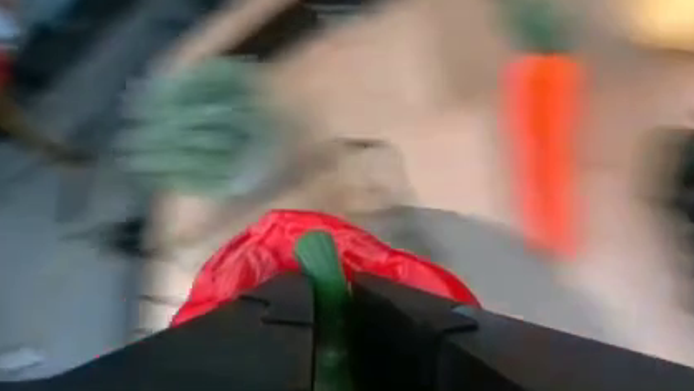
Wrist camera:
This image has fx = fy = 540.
Please report the distance between the lens and the spot at pixel (x=153, y=272). A rough figure will do.
=> 62 centimeters
For this image, determine the depth of the spot at pixel (x=665, y=48). A rough figure will do.
=> 37 centimeters
From this vantage point, how far off is the spot at pixel (x=368, y=80)? A rough figure will do.
=> 53 centimeters
